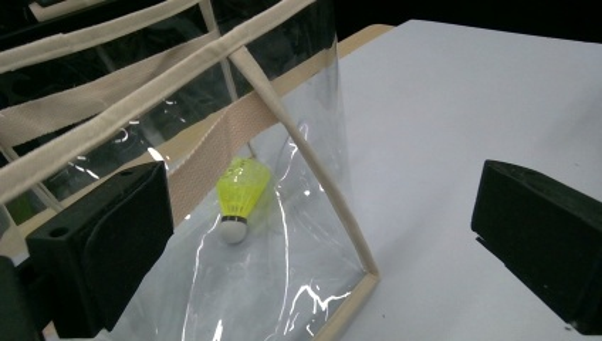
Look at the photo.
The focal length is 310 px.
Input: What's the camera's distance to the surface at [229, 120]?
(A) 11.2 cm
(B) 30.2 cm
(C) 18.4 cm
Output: C
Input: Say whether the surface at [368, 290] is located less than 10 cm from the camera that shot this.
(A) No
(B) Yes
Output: A
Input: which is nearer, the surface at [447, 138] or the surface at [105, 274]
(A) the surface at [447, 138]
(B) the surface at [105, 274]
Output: B
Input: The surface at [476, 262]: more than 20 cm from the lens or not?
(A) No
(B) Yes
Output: B
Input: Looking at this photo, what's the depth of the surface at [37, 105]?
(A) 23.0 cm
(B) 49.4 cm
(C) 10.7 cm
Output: A
